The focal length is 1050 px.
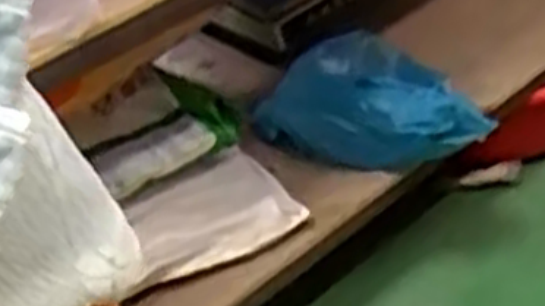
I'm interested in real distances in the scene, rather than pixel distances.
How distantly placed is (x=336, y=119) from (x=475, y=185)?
341mm

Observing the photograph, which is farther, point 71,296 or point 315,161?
point 315,161

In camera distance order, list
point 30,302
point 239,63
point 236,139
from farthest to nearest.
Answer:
point 239,63 → point 236,139 → point 30,302

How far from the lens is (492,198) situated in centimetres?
148.1

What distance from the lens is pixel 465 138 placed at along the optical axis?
4.090 feet

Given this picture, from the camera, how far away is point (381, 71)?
130.1 centimetres

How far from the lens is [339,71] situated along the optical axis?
4.281 ft

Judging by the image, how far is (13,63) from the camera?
24.8 centimetres

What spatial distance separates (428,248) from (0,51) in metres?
1.236

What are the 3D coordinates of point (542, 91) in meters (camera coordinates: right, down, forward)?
(0.366, -0.083, 1.419)

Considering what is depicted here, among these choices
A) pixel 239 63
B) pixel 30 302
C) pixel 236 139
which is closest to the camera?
pixel 30 302

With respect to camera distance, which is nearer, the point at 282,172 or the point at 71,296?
the point at 71,296

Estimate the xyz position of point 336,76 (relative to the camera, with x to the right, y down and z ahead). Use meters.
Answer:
(0.079, -0.094, 1.295)

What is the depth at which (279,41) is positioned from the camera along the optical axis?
1479mm

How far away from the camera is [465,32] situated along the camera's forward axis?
1654 millimetres

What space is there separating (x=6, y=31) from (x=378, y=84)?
1051 millimetres

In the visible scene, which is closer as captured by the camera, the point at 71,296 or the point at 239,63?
the point at 71,296

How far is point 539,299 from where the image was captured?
1359mm

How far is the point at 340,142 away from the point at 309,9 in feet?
0.790

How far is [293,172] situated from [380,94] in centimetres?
15.4

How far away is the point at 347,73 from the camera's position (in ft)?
4.260

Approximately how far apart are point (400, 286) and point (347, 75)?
0.992 feet

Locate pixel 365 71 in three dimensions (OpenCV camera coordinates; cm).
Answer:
(11.5, -10.2, 129.9)
